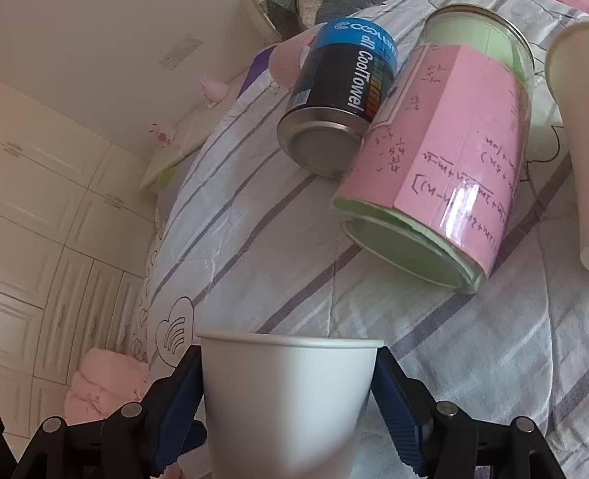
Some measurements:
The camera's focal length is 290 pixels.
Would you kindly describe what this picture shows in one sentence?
Two dark gripper fingers hold a white cup over a pale striped cloth, with a blue and black can, a pink and green cylindrical container and part of another pale cup nearby, and off-white cabinets in the background.
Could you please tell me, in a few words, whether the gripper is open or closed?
Closed around a white cup.
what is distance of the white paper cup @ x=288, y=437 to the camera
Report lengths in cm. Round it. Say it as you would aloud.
Eight centimetres.
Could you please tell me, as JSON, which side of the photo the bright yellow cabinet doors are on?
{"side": "left", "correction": "The cabinet doors are white or off-white, not bright yellow."}
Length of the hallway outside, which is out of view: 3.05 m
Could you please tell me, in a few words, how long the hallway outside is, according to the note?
It is 3.05 m.
